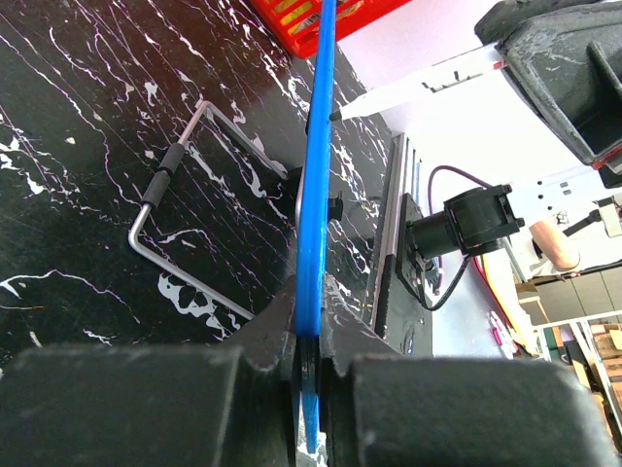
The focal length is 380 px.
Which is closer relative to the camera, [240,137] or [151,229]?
[151,229]

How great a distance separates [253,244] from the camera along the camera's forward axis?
30.4 centimetres

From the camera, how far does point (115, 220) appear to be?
21.6cm

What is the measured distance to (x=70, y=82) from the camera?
22.2 cm

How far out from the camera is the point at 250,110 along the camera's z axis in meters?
0.36

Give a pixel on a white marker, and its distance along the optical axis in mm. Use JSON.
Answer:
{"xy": [418, 88], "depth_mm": 146}

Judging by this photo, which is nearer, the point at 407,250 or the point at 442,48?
the point at 407,250

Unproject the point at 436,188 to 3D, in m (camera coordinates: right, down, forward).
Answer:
(0.286, -0.112, 0.869)

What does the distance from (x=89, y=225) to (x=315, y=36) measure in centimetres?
36.6

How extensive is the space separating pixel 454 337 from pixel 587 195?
0.29 m

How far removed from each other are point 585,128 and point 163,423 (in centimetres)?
20.6

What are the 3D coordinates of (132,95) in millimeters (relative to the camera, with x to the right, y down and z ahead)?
(-123, -96, 256)

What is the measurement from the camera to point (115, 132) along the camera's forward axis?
0.772ft

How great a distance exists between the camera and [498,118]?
2.490 feet

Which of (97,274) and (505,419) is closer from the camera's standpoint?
(505,419)

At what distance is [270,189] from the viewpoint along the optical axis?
348 mm

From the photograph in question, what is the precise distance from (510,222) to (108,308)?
0.46 metres

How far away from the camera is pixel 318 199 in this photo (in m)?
0.10
